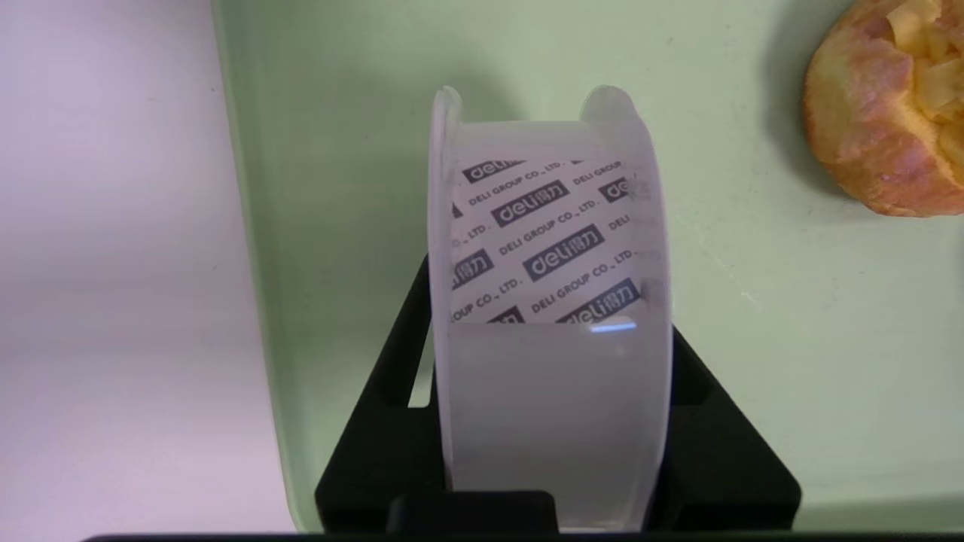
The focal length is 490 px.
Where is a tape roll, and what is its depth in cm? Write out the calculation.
Position in the image: (553, 316)
Edges: (431, 313), (671, 305)
Apparent size = sqrt((671 - 431)**2 + (313 - 305)**2) = 240 px
Physical size ~ 3.7 cm
Distance = focal length * physical size / apparent size = 490 * 3.7 / 240 = 7.6 cm
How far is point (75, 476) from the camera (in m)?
0.19
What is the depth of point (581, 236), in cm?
8.0
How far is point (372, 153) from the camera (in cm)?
16.8
